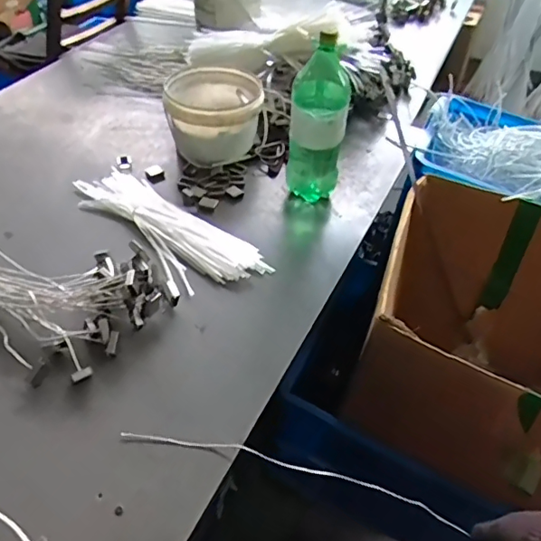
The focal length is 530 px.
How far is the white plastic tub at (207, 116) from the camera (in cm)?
116.6
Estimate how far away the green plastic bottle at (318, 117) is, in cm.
99.9
